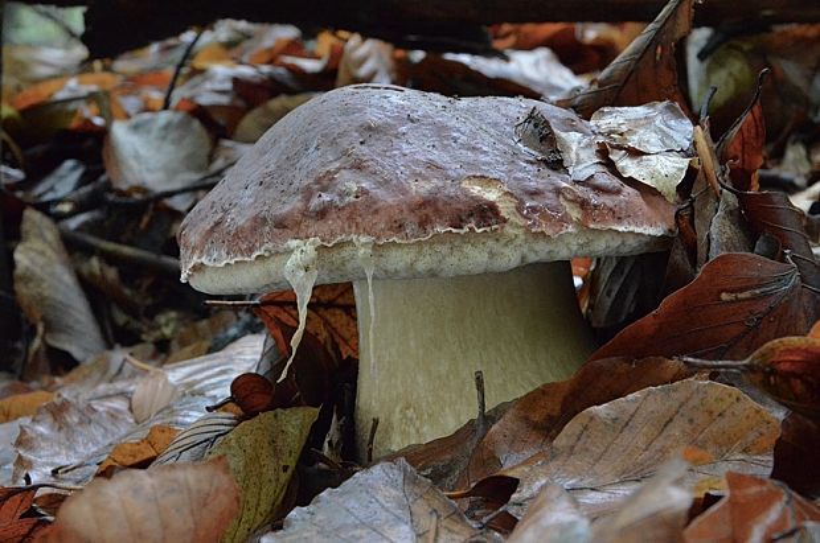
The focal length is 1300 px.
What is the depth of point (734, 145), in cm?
42.5
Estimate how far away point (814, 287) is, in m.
0.376
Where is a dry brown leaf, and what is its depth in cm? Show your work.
Pixel: (650, 444)
Edge pixels: (501, 473), (774, 418)
Apparent size = sqrt((774 - 501)^2 + (473 - 418)^2) = 278 px
Physical size: about 7.1 cm
Depth = focal length * physical size / apparent size = 1300 * 7.1 / 278 = 33.2 cm
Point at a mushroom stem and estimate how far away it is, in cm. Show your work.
Pixel: (458, 346)
Edge pixels: (357, 389), (577, 304)
Apparent size = sqrt((577 - 357)^2 + (389 - 304)^2) = 236 px
Physical size: about 7.4 cm
Depth = focal length * physical size / apparent size = 1300 * 7.4 / 236 = 40.8 cm
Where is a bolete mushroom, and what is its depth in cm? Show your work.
Pixel: (425, 245)
Edge pixels: (203, 201), (655, 249)
Apparent size = sqrt((655 - 203)^2 + (249 - 201)^2) = 455 px
Physical size: about 12.9 cm
Depth = focal length * physical size / apparent size = 1300 * 12.9 / 455 = 36.9 cm
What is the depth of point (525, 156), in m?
0.367
